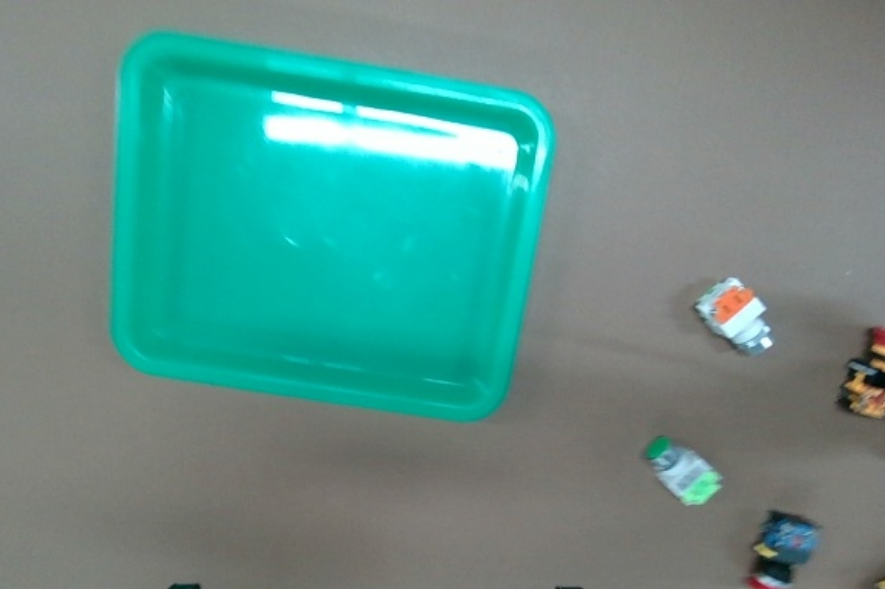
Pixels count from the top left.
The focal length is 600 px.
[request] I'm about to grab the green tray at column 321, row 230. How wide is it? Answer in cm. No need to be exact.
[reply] Maybe 34 cm.
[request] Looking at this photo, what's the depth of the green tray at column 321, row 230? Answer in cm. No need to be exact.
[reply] I'd estimate 50 cm.
